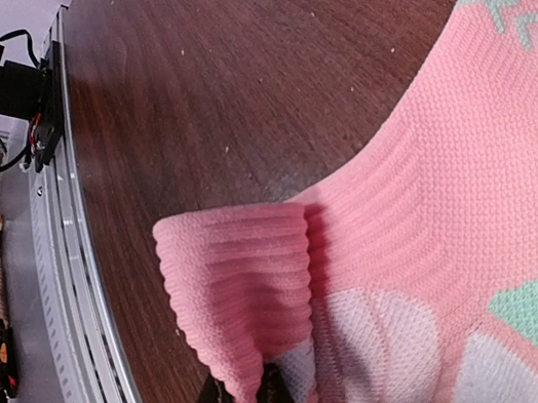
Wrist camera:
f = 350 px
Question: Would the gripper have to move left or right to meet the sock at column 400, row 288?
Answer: right

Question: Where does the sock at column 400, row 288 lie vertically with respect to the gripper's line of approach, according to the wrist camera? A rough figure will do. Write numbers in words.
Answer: up four centimetres

